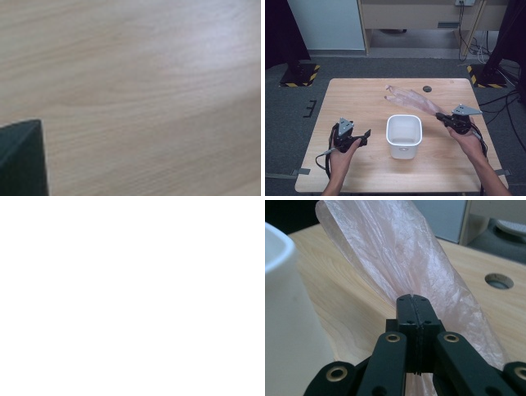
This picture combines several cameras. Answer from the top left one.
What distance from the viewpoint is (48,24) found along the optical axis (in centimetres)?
33.7

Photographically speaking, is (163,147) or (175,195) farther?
(163,147)

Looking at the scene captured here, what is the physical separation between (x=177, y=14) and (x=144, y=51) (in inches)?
2.08

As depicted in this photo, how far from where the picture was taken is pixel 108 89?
0.281m

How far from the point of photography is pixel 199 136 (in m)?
0.247

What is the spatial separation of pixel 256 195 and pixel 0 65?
19.2 centimetres

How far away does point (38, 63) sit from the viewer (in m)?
0.303

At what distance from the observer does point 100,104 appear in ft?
0.886

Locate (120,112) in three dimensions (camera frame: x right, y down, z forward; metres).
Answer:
(-0.005, 0.009, 0.264)

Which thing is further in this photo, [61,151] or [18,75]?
[18,75]

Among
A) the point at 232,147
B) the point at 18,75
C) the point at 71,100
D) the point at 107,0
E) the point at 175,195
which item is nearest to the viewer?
the point at 175,195

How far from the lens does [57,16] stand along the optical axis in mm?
343

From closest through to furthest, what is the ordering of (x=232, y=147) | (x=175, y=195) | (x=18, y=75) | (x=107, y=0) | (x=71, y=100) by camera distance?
1. (x=175, y=195)
2. (x=232, y=147)
3. (x=71, y=100)
4. (x=18, y=75)
5. (x=107, y=0)

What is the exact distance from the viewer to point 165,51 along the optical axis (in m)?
0.306

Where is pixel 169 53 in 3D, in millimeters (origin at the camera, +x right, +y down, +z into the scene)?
(29, -31, 303)

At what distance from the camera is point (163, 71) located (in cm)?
28.9

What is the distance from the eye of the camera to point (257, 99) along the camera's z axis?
0.266m

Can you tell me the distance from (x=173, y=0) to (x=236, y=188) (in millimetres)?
187

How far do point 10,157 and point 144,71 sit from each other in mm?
212

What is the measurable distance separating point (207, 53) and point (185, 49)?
16 mm

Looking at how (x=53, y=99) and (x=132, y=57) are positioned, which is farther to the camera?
(x=132, y=57)

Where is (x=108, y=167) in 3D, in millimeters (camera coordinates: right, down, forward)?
(-11, 38, 235)

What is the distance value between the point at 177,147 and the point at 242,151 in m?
0.037
